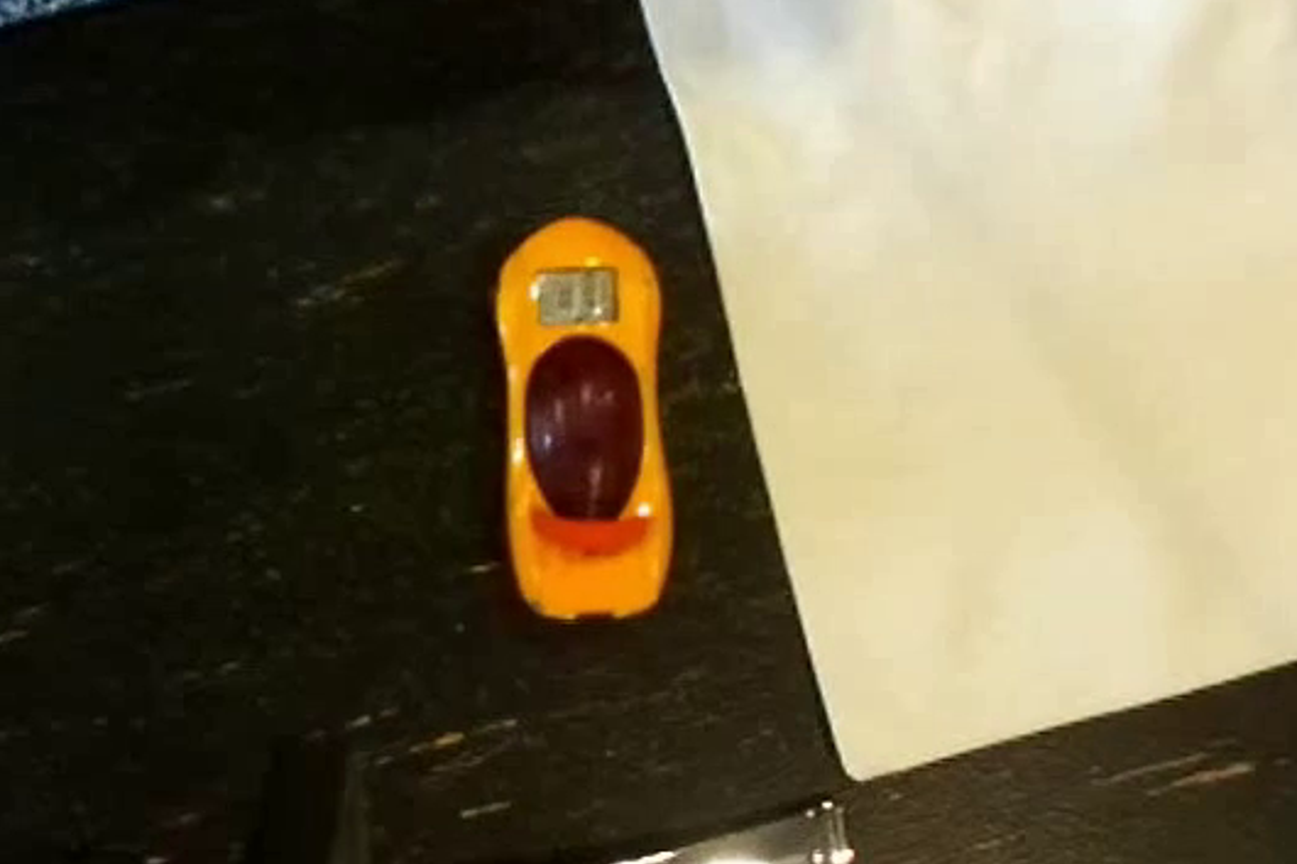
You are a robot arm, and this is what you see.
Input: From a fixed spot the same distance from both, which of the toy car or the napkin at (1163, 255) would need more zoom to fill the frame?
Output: The toy car.
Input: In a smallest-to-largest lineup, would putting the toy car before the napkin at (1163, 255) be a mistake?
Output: No.
